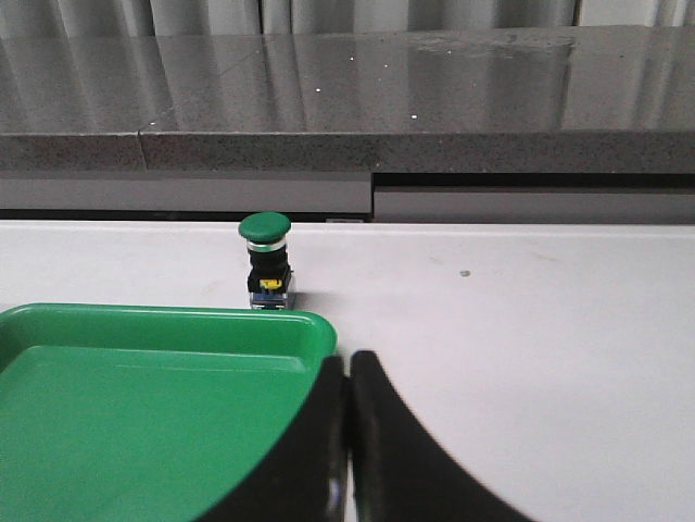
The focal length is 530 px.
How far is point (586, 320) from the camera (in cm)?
40.4
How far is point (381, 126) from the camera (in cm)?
51.1
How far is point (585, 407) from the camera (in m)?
0.332
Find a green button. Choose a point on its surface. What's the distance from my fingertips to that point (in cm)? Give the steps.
Where the fingertips would meet: at (357, 395), depth ≈ 11.7 cm
Green button: at (264, 227), depth ≈ 38.6 cm
Forward = object depth − fingertip depth = 38.6 − 11.7 = 26.9 cm
Right of the fingertips ≈ -6.1 cm
Down from the fingertips ≈ -4.7 cm
Straight-line distance = √(forward² + right² + down²) = √(26.9² + (-6.1)² + (-4.7)²) = 28.0 cm
